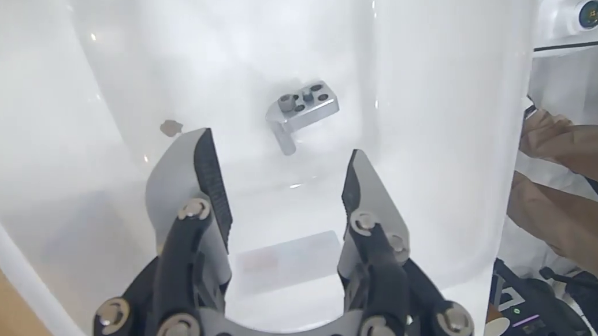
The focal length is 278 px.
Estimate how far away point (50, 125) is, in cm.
16.5
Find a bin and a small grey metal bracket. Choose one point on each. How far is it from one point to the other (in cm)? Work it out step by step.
Bin: pixel (74, 39), depth ≈ 14.8 cm
Small grey metal bracket: pixel (303, 112), depth ≈ 15.8 cm
Gap in the image plane ≈ 13.4 cm
Depth gap = 15.8 − 14.8 = 1.0 cm
Distance = √(gap in the image plane² + depth gap²) = √(13.4² + 1.0²) = 13.4 cm
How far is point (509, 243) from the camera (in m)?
1.090
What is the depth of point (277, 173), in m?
0.199
